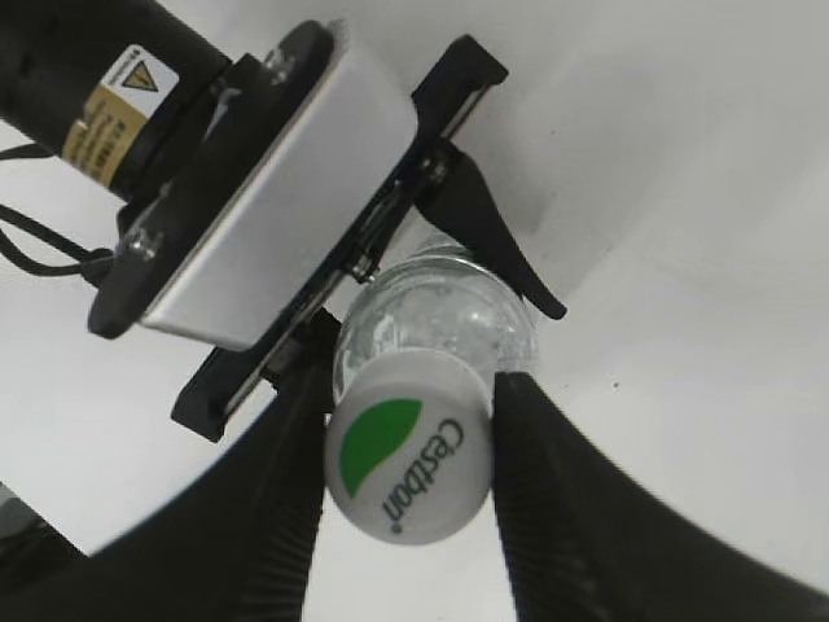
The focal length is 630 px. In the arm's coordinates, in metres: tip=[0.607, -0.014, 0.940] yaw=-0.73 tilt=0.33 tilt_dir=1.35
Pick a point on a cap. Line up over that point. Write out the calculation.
Cap: pixel (408, 463)
Where the gripper would land: (411, 420)
Error right in the picture ≈ 0.002 m
Error up in the picture ≈ -0.001 m
Picture right, in the arm's axes = (cos(yaw), sin(yaw)) = (cos(-0.73), sin(-0.73)) = (0.745, -0.667)
Picture up, in the arm's axes = (-sin(yaw), cos(yaw)) = (0.667, 0.745)
Move = error right × picture right + error up × picture up = 0.002 × (0.745, -0.667) + (-0.001) × (0.667, 0.745) = (0.001, -0.002) m
Goal = tip + move = (0.607, -0.014) + (0.001, -0.002) = (0.608, -0.016) m
Distance to move = √(0.001² + (-0.002)²) = 0.002 m
Lined up before moving (within 0.02 m)? 0.002 < 0.02, so yes
